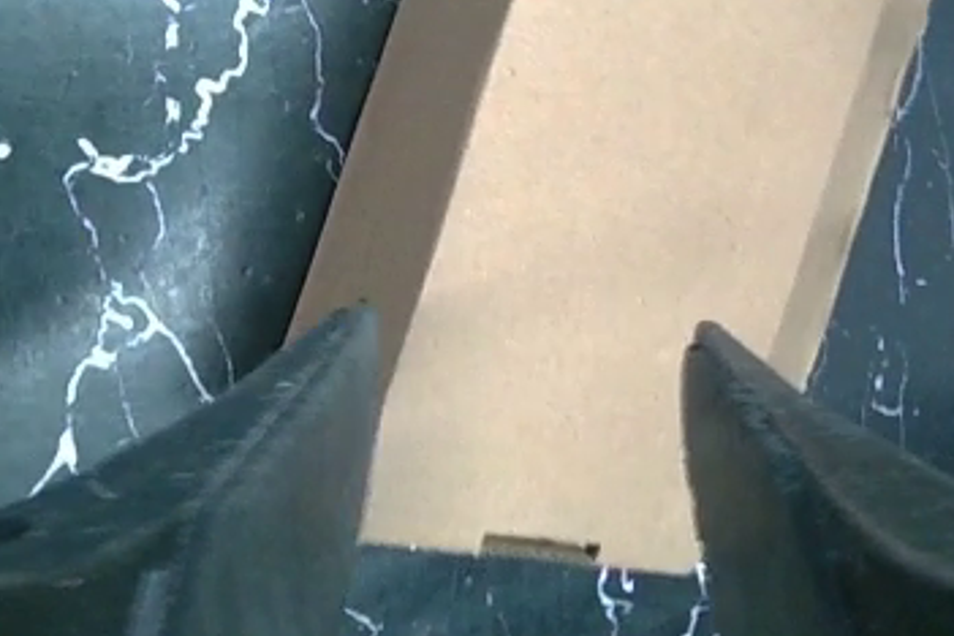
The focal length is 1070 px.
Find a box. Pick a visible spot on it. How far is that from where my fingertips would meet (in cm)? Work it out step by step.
Where the fingertips would meet: at (524, 340), depth ≈ 14.9 cm
Box: at (626, 123), depth ≈ 20.7 cm
Ahead = object depth - fingertip depth = 20.7 - 14.9 = 5.8 cm
Right of the fingertips ≈ 1.9 cm
Down from the fingertips ≈ -3.5 cm
Total distance = √(ahead² + right² + down²) = √(5.8² + 1.9² + (-3.5)²) = 7.0 cm
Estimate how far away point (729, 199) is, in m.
0.23
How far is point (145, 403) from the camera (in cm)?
21.7
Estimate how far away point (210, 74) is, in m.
0.21
